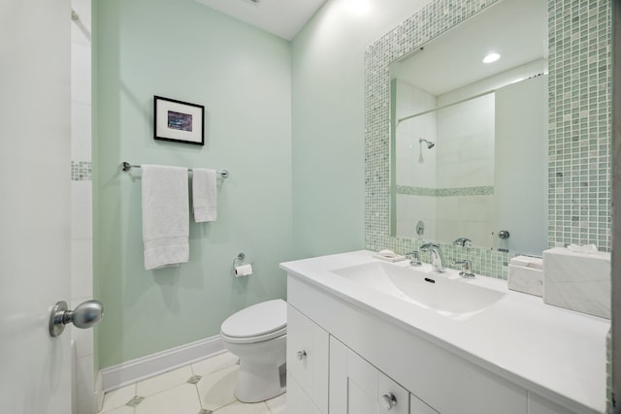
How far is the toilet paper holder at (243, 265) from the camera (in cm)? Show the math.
Edges: (242, 252), (242, 277)
Actual size ≈ 19.1 cm
Apparent size = 277 - 252 = 25 px
Focal length ≈ 250 px
Depth = focal length · actual size / apparent size = 250 · 19.1 / 25 = 191.0 cm
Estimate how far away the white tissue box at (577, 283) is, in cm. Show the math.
Edges: (578, 246), (578, 312)
Actual size ≈ 17.5 cm
Apparent size = 312 - 246 = 66 px
Depth = focal length · actual size / apparent size = 250 · 17.5 / 66 = 66.3 cm
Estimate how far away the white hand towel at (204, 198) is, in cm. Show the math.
Edges: (204, 168), (204, 222)
Actual size ≈ 37.4 cm
Apparent size = 222 - 168 = 54 px
Depth = focal length · actual size / apparent size = 250 · 37.4 / 54 = 173.1 cm
